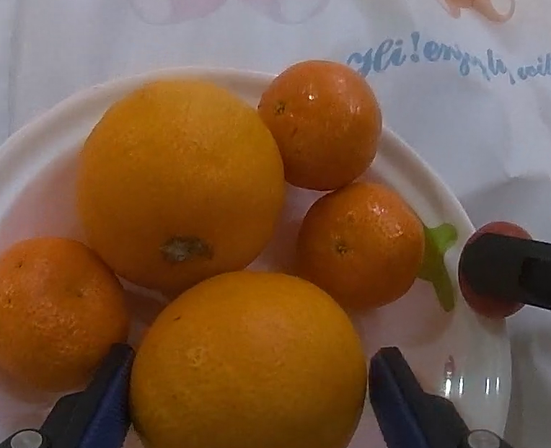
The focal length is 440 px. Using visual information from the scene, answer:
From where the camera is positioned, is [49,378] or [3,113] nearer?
[49,378]

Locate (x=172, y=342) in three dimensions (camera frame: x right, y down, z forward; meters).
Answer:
(-0.022, 0.026, 0.093)

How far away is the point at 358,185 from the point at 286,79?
4.1cm

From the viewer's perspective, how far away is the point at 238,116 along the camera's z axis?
118mm

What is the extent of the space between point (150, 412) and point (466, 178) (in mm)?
154

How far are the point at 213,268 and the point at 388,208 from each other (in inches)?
2.33

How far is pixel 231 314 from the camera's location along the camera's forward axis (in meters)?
0.095

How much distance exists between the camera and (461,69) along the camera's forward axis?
7.58 inches

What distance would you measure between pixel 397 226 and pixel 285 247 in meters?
0.039

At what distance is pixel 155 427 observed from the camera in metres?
0.089

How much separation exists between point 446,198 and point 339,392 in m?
0.098

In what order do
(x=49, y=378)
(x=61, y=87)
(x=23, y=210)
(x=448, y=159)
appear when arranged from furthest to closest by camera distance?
(x=448, y=159) > (x=61, y=87) > (x=23, y=210) > (x=49, y=378)

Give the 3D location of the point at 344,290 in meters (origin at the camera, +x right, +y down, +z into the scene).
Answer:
(0.022, 0.021, 0.138)

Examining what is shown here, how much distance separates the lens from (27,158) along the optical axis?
12.6 cm

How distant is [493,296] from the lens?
125mm

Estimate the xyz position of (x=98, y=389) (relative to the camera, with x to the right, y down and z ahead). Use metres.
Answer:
(-0.038, 0.036, 0.087)

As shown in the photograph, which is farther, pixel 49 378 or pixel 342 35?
pixel 342 35

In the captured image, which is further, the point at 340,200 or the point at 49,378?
the point at 340,200

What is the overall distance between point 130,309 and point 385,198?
3.42 inches

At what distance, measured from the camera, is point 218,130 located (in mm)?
112

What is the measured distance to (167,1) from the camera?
0.179m

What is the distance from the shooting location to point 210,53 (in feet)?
0.578

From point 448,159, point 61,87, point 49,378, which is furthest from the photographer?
point 448,159
